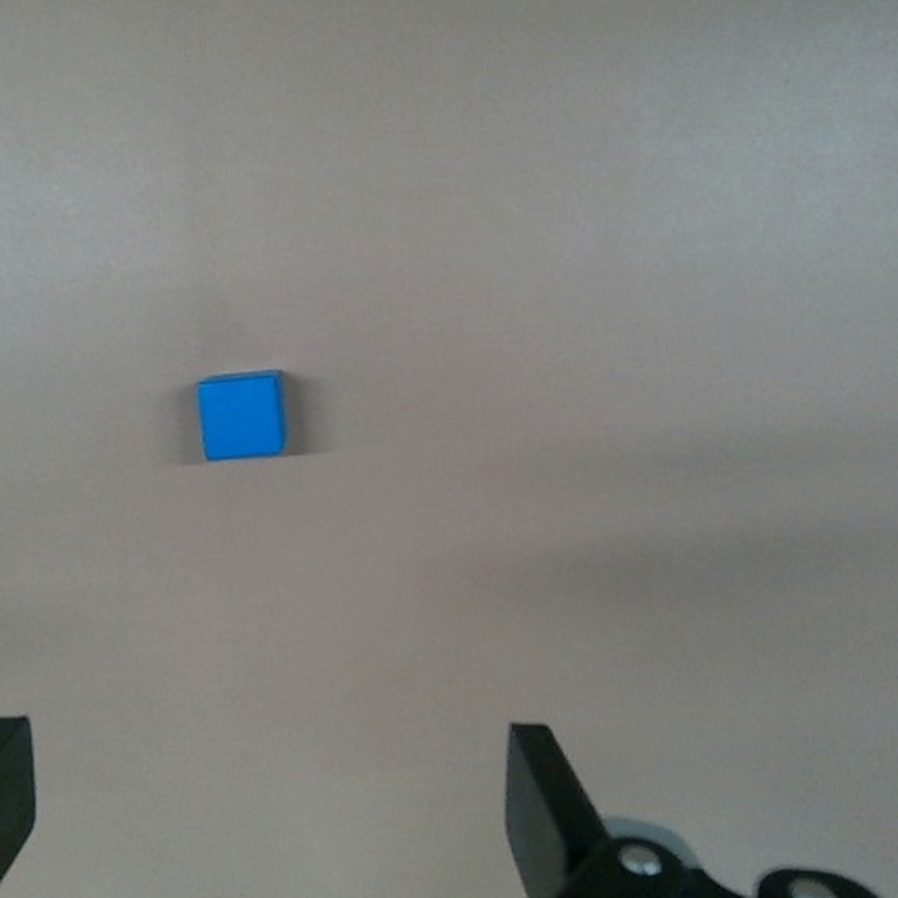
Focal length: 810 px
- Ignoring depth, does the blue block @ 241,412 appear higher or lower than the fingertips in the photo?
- higher
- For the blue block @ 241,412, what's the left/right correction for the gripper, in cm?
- left 4.2cm
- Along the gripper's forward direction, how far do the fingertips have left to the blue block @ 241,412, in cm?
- 34.2cm
